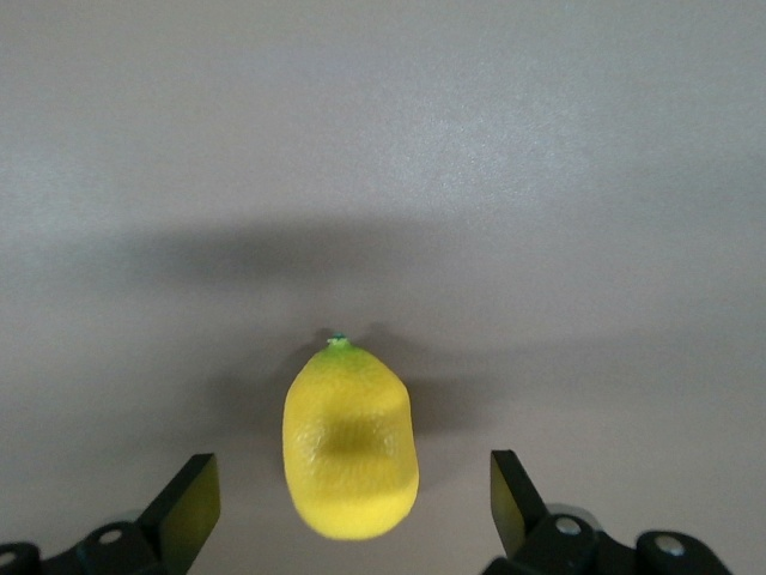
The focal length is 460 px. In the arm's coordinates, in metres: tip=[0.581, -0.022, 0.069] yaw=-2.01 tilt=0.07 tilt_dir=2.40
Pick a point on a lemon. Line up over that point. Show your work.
Lemon: at (351, 440)
Where the gripper would land: (359, 429)
Offset right in the picture ≈ -0.003 m
Offset up in the picture ≈ -0.005 m
Picture right, in the arm's axes = (cos(yaw), sin(yaw)) = (cos(-2.01), sin(-2.01)) = (-0.425, -0.905)
Picture up, in the arm's axes = (-sin(yaw), cos(yaw)) = (0.905, -0.425)
Move = offset right * picture right + offset up * picture up = -0.003 * (-0.425, -0.905) + (-0.005) * (0.905, -0.425) = (-0.003, 0.005) m
New position = tip + move = (0.581, -0.022) + (-0.003, 0.005) = (0.578, -0.017) m
Length of the move = sqrt((-0.003)^2 + 0.005^2) = 0.006 m
Lined up before moving (within 0.02 m)? 0.006 < 0.02, so yes
